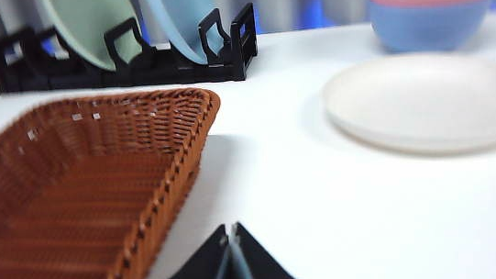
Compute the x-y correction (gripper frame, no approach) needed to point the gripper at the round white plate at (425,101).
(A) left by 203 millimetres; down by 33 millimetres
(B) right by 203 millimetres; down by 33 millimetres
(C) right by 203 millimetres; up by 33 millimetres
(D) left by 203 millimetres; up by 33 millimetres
B
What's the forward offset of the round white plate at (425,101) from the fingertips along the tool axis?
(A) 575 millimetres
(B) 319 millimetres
B
